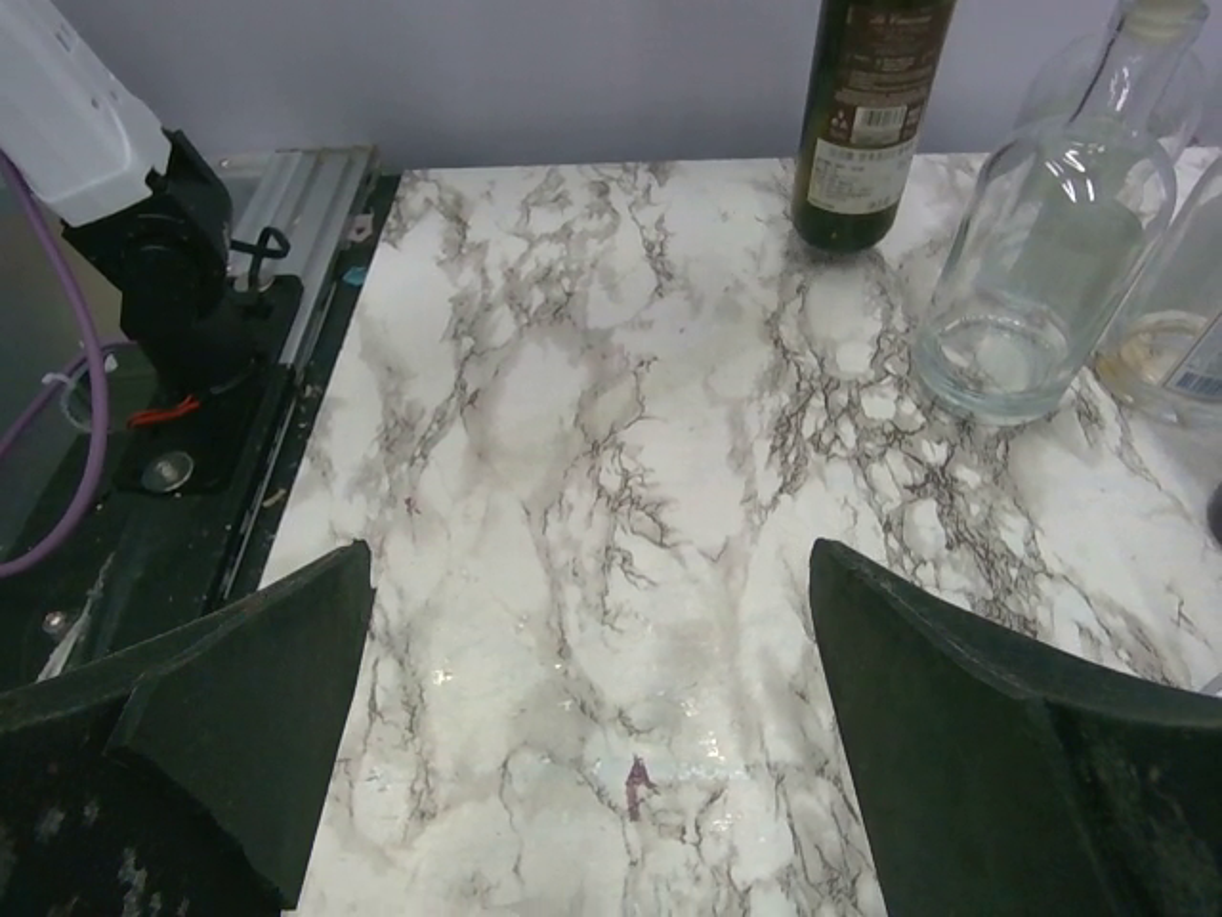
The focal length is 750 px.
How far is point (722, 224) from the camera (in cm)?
59.3
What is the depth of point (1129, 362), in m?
0.449
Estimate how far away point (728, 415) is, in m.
0.469
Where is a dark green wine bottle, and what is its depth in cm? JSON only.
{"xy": [881, 46], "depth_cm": 41.6}
